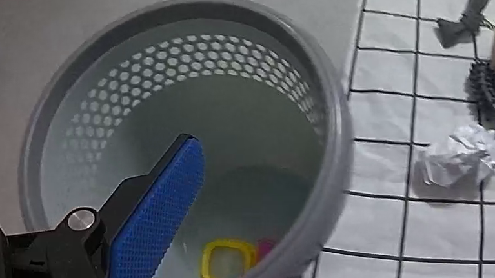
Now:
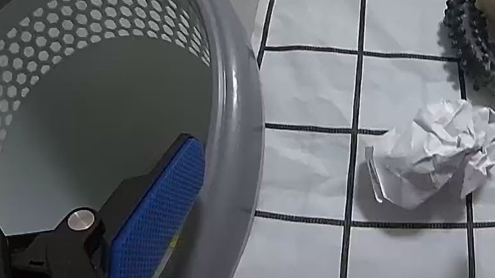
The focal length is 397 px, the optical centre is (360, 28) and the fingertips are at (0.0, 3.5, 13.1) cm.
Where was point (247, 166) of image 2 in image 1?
[346, 162]
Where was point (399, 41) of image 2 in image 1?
[439, 89]
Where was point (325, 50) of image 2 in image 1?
[391, 93]
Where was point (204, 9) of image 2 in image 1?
[315, 63]
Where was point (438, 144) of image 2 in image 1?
[464, 148]
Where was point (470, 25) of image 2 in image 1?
[486, 79]
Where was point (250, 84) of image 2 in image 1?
[346, 113]
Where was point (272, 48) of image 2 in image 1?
[356, 90]
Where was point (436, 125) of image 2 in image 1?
[463, 138]
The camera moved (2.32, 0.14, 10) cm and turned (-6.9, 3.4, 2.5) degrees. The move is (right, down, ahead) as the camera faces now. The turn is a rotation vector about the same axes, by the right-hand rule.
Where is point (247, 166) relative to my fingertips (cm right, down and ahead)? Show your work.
Match in image 1: (346, 162)
Lens distortion: too large to triangulate
Estimated depth ≈ 13.7 cm
Right of the camera ≈ -4.2 cm
Down from the camera ≈ 5.1 cm
Offset = (right, down, depth) − fingertips = (-4.2, 5.1, 13.7) − (0.0, 3.5, 13.1) = (-4.2, 1.6, 0.6) cm
Between the fingers? no
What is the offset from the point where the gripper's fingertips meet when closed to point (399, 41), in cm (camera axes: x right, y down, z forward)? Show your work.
Match in image 1: (439, 89)
Lens distortion: too large to triangulate
Estimated depth ≈ 18.6 cm
Right of the camera = (x − centre x) × depth ÷ focal length = (399 − 360) × 18.6 ÷ 397 = 1.8 cm
Down from the camera = (y − centre y) × depth ÷ focal length = (41 − 28) × 18.6 ÷ 397 = 0.6 cm
Offset = (right, down, depth) − fingertips = (1.8, 0.6, 18.6) − (0.0, 3.5, 13.1) = (1.8, -2.9, 5.5) cm
Between the fingers? no
